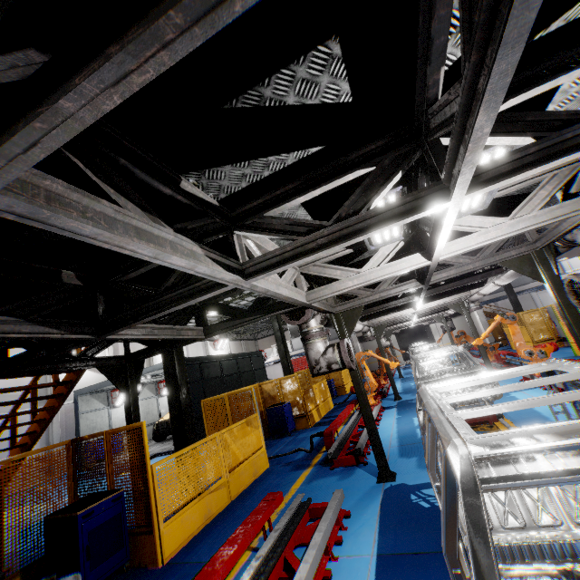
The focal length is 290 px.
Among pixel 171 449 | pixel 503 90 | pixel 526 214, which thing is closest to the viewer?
pixel 503 90

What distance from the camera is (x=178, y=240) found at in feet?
6.93

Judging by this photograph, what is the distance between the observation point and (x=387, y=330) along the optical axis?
21.1 metres

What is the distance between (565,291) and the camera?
4582 millimetres

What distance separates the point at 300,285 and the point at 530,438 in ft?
11.5

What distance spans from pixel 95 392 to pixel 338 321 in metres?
19.1

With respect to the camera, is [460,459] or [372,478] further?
[372,478]

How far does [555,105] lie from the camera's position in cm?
277

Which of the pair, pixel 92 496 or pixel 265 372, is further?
pixel 265 372

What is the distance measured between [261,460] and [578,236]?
853 centimetres

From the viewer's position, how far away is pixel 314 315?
217 inches

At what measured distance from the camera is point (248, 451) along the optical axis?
7.81 m

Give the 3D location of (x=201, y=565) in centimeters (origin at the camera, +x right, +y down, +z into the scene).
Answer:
(-136, 423, 446)

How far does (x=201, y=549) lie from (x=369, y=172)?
249 inches

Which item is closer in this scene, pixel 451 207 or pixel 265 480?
pixel 451 207

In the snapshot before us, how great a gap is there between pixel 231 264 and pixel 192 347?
31.0 m

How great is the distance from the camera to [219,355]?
62.1ft

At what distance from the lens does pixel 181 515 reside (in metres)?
5.37

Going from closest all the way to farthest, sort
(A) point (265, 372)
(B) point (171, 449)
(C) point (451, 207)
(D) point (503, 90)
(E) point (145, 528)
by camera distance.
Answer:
(D) point (503, 90) < (C) point (451, 207) < (E) point (145, 528) < (B) point (171, 449) < (A) point (265, 372)

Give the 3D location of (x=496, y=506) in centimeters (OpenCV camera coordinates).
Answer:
(190, 200, 268)

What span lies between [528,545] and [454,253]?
3.10m

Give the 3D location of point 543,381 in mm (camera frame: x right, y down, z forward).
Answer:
(2228, 801, 2551)

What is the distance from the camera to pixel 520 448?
1.42 metres
